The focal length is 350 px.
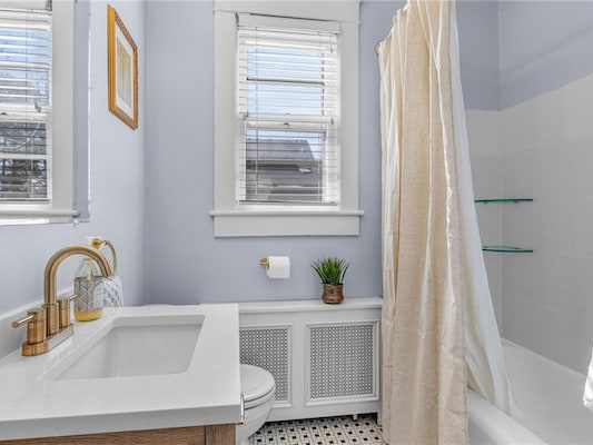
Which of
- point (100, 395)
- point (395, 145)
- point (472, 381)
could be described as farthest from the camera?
point (395, 145)

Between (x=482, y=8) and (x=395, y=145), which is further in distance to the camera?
(x=482, y=8)

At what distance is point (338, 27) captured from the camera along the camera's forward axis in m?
1.95

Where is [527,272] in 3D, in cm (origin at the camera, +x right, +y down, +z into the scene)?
(124, 27, 191)

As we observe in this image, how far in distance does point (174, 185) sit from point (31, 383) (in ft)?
4.49

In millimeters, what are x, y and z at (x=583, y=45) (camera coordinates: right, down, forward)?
(1334, -827, 1665)

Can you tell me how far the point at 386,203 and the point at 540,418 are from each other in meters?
1.15

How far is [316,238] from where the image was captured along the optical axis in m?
1.95

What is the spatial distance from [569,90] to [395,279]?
1.25m

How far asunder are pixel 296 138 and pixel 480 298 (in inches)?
48.7

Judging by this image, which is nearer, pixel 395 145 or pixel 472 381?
pixel 472 381

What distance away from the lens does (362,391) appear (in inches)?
71.1

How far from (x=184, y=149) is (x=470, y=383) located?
166 cm

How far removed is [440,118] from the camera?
128 cm

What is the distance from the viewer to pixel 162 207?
1821mm

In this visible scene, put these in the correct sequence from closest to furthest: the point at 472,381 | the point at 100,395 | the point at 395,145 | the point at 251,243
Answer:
1. the point at 100,395
2. the point at 472,381
3. the point at 395,145
4. the point at 251,243

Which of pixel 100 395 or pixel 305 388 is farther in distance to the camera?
pixel 305 388

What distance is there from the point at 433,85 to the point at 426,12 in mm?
271

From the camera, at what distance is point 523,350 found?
1824 millimetres

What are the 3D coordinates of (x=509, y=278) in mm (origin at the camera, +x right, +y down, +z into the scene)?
(1221, 324, 2043)

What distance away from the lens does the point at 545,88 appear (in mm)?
1839

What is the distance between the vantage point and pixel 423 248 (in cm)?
144

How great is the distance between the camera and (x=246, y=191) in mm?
1913
